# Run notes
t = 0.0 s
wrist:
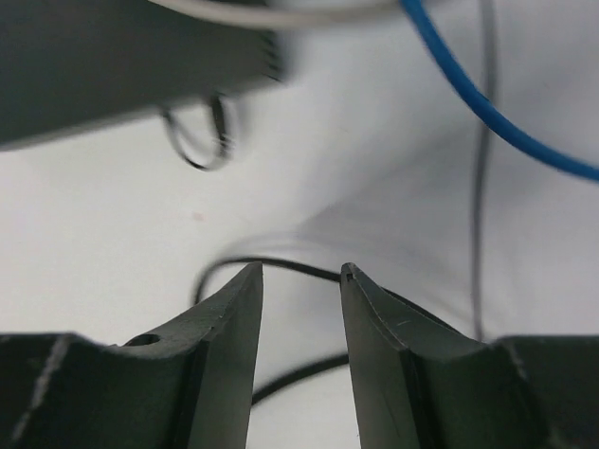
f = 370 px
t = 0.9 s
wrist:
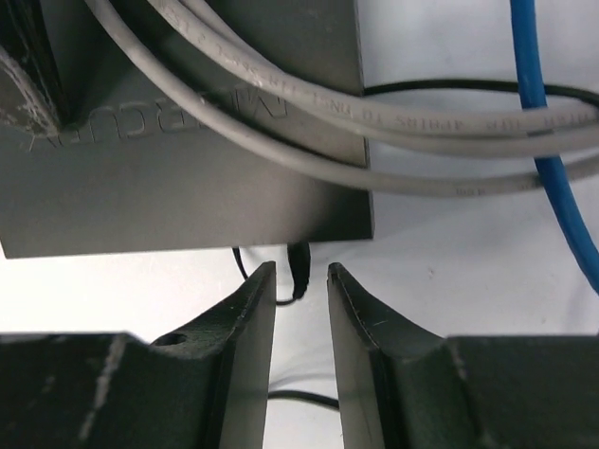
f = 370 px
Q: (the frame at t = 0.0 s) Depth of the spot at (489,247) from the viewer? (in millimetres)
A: 171 millimetres.
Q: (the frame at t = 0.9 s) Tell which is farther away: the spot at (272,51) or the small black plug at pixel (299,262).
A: The small black plug at pixel (299,262).
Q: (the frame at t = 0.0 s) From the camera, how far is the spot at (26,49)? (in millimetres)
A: 169 millimetres.
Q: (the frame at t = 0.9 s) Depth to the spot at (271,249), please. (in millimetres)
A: 166 millimetres.
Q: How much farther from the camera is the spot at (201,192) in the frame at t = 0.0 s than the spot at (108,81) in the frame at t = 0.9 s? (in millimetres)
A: 59 millimetres.
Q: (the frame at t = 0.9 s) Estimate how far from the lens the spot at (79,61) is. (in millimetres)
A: 137 millimetres.
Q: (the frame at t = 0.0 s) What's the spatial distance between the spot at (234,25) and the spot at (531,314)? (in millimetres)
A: 185 millimetres.
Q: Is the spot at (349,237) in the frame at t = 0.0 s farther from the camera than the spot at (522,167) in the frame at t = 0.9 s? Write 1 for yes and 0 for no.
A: 1
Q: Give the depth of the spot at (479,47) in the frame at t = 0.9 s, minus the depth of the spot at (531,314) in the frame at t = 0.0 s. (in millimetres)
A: -42 millimetres.
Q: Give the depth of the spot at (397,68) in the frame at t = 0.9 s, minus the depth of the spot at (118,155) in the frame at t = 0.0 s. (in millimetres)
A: -61 millimetres.
